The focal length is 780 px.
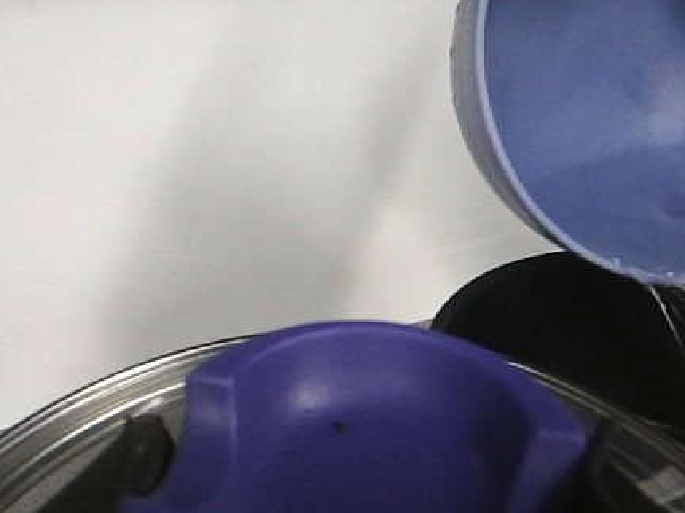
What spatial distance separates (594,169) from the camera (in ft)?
0.90

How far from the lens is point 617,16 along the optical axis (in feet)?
0.90

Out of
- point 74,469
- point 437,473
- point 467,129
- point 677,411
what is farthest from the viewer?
point 677,411

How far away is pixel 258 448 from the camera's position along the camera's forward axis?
0.351 ft

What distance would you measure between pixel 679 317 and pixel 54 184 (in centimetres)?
29.3

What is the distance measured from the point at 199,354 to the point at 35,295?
260mm

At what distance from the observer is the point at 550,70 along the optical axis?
0.27 metres

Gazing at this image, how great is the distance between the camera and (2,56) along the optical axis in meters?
0.35

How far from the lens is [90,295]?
0.43 meters

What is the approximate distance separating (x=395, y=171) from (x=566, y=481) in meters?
0.38

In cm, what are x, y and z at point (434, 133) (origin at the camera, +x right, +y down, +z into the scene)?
(5.5, -7.4, 46.7)

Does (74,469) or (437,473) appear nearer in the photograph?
(437,473)

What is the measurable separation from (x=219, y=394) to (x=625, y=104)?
0.723 ft

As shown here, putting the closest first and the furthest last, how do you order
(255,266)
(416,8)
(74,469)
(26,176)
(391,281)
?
(74,469), (26,176), (416,8), (255,266), (391,281)

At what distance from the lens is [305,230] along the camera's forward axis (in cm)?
46.3

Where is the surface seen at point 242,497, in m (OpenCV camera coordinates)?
(-0.013, 0.031, 0.102)

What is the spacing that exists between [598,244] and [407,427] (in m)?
0.15

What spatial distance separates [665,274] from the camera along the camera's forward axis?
0.794ft

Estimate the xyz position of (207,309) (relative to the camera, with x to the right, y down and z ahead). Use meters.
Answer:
(-0.079, 0.031, 0.462)

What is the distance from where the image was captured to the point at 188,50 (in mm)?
385

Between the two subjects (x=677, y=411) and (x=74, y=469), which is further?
(x=677, y=411)

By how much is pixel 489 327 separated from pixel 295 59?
182 mm

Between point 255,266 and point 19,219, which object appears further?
point 255,266
